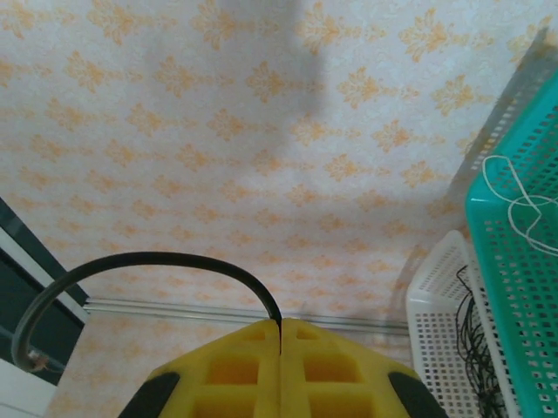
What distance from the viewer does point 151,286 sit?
911 millimetres

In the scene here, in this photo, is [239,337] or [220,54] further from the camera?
[220,54]

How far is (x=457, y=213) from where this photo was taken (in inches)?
24.04

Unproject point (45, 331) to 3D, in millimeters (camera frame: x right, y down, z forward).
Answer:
(-1819, 963, 2593)

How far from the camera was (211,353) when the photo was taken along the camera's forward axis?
0.07 metres

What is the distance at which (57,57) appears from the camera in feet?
1.45

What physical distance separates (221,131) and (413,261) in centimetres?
49.5

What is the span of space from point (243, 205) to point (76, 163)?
0.982 ft

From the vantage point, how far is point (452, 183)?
0.56 meters

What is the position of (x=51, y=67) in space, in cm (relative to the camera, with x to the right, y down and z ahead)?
(-31.1, -18.7, 45.4)

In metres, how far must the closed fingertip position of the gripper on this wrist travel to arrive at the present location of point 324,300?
0.85

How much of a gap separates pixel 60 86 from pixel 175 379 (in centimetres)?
54.5

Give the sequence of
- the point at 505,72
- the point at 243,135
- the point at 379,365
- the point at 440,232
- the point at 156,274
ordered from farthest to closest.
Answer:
1. the point at 156,274
2. the point at 440,232
3. the point at 243,135
4. the point at 505,72
5. the point at 379,365

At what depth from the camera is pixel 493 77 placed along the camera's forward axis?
0.42 m

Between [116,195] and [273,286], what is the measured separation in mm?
434

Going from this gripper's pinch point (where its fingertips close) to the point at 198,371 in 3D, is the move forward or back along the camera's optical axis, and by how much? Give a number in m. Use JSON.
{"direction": "back", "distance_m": 0.029}

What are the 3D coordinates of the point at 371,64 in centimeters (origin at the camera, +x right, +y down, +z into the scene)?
(11.1, -17.5, 42.0)

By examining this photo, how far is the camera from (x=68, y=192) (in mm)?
646

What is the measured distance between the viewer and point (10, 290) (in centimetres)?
222.5

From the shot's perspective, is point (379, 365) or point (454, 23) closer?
point (379, 365)

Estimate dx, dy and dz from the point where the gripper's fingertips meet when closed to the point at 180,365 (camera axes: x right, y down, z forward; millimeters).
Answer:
(-20, -4, -27)

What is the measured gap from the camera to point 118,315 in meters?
0.98

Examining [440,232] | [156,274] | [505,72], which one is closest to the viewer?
[505,72]

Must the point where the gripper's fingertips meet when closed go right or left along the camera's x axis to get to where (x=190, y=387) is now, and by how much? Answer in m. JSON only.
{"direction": "left", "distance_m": 0.016}

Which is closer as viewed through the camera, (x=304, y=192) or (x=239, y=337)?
(x=239, y=337)

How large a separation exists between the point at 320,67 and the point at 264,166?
19.0cm

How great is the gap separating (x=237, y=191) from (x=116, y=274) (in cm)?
48.5
